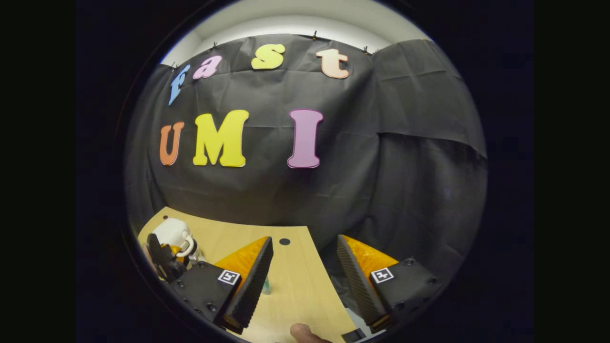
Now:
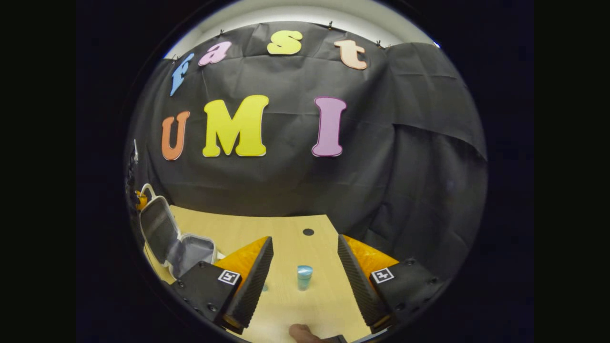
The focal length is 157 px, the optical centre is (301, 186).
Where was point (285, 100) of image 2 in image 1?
[264, 113]
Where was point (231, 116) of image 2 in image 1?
[217, 129]
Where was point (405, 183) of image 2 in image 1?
[390, 194]
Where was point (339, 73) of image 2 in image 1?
[318, 84]
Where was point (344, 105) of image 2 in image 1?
[320, 117]
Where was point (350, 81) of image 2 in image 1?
[329, 91]
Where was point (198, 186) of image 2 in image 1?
[187, 193]
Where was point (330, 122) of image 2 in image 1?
[305, 134]
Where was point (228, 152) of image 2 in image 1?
[213, 162]
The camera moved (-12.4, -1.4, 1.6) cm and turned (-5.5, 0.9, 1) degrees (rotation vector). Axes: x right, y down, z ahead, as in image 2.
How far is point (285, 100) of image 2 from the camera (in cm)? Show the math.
Match in image 1: (264, 113)
Lens distortion: too large to triangulate
Depth ≈ 60.9 cm
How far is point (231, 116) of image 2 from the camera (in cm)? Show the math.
Match in image 1: (217, 129)
Lens distortion: too large to triangulate
Depth ≈ 60.3 cm
